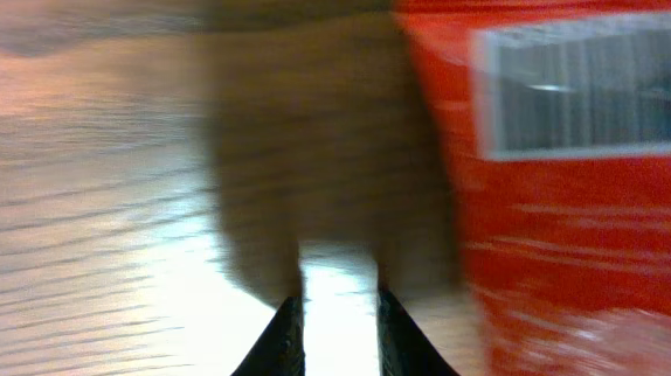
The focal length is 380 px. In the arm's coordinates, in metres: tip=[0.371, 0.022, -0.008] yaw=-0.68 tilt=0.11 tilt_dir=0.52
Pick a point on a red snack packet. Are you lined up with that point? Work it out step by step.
Red snack packet: pixel (561, 62)
Where the gripper would land: (329, 317)
Error right in the picture ~ 0.044 m
Error up in the picture ~ 0.064 m
Picture right, in the arm's axes = (cos(yaw), sin(yaw)) = (cos(-0.68), sin(-0.68)) = (0.778, -0.629)
Picture up, in the arm's axes = (-sin(yaw), cos(yaw)) = (0.629, 0.778)
Move = error right * picture right + error up * picture up = 0.044 * (0.778, -0.629) + 0.064 * (0.629, 0.778) = (0.074, 0.022) m
Goal = tip + move = (0.371, 0.022) + (0.074, 0.022) = (0.445, 0.044) m
Distance to move = sqrt(0.074**2 + 0.022**2) = 0.077 m
Lined up (within 0.02 m)? 0.077 >= 0.02, so no
